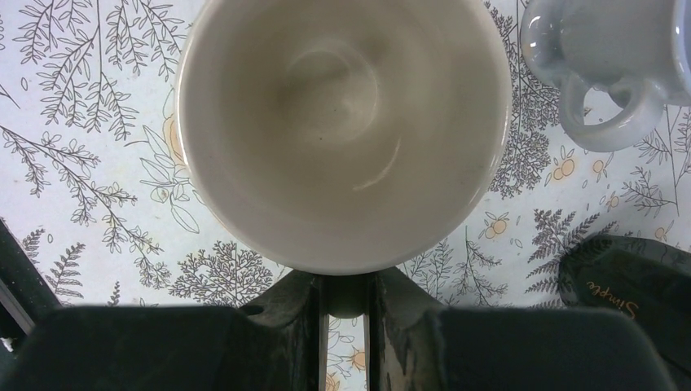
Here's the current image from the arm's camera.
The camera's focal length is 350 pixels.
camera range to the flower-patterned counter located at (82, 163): 18.1 cm.
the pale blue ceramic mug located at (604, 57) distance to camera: 14.8 cm.
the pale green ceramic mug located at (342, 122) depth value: 13.3 cm.
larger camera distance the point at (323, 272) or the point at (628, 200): The point at (628, 200).
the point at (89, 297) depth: 20.3 cm.
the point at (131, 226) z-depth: 19.5 cm.
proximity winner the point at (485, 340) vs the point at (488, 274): The point at (485, 340).
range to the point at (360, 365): 25.4 cm.
